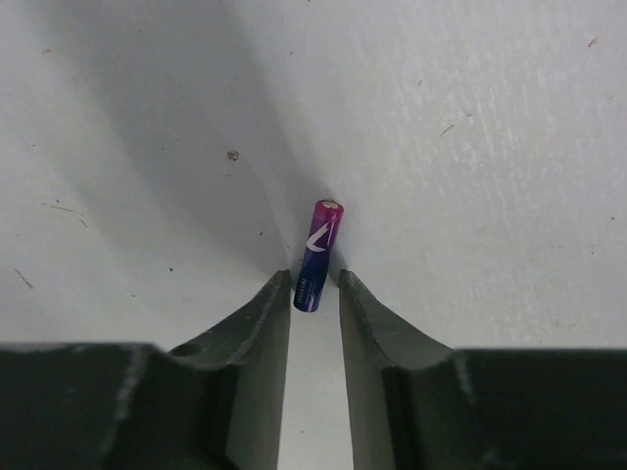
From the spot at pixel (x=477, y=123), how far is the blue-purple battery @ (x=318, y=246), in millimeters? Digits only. 68
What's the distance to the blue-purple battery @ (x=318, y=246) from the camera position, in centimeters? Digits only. 13.9
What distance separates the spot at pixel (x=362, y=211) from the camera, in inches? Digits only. 5.5
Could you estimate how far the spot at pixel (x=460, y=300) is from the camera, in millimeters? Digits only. 153
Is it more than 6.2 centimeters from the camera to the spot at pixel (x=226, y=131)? yes
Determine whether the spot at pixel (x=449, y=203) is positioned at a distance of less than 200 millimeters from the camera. yes
